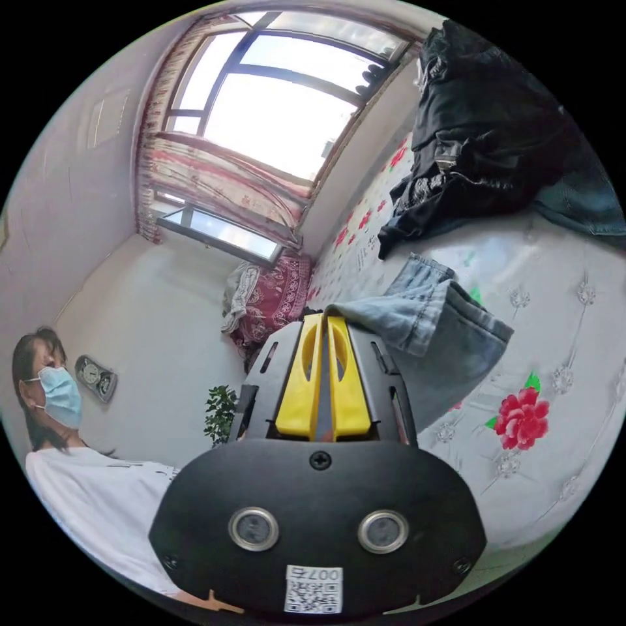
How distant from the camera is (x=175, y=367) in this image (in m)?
1.251

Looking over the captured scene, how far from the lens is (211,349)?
1497 millimetres

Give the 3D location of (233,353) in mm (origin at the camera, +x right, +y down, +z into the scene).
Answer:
(-740, 301, 1575)

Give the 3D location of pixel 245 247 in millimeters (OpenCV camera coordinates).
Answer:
(-704, -749, 1711)

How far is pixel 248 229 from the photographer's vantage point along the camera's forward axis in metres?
1.642

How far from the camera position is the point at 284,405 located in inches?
2.67

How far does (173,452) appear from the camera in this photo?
0.893 metres

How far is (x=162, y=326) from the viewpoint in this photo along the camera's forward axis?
4.409 ft

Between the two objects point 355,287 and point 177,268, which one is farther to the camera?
point 177,268

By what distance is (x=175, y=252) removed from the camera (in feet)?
5.746

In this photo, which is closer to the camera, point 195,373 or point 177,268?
point 195,373

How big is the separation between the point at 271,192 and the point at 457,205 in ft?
5.403

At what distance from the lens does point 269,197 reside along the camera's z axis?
1.462 meters

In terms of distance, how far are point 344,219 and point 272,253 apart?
81.9 centimetres

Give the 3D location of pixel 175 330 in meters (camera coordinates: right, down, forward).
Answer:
(-1.276, 0.086, 1.396)

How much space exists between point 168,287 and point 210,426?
146.8 cm

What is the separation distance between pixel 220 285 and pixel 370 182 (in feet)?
5.797

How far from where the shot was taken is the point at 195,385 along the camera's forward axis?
127.5cm

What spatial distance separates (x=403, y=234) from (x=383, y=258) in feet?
0.536

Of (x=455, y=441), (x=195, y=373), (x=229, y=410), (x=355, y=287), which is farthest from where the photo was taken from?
(x=195, y=373)

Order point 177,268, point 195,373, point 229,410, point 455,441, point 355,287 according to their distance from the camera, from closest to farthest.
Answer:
point 455,441, point 355,287, point 229,410, point 195,373, point 177,268

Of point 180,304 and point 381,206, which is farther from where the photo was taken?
point 180,304

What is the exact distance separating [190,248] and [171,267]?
1.239ft
